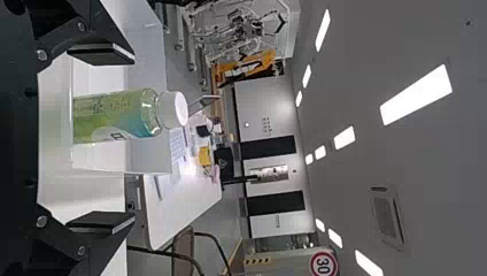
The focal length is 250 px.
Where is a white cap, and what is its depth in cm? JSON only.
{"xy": [172, 112], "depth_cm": 27.8}
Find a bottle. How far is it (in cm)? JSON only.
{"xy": [129, 114], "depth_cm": 26.5}
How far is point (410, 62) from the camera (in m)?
2.604
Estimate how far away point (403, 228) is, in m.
3.154
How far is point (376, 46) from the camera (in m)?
3.239
